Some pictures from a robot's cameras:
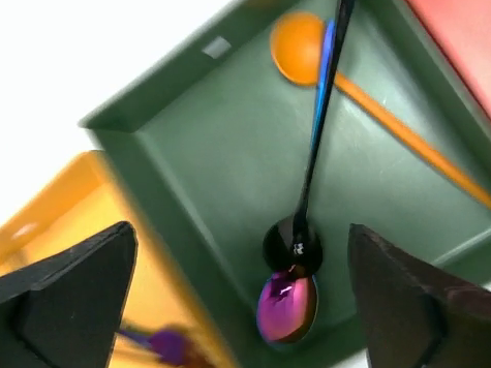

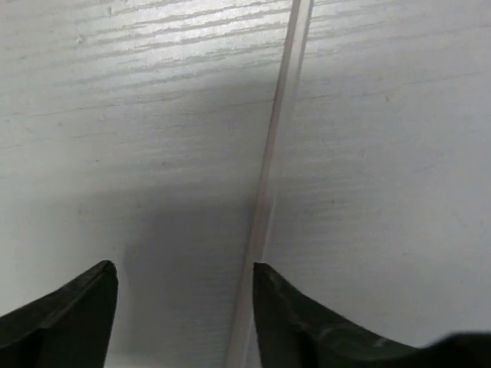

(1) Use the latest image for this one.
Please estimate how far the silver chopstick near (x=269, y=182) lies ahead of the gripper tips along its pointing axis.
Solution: Estimated 2.5 cm.
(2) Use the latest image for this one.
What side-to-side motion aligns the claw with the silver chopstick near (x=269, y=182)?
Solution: Just about 3.2 cm right.
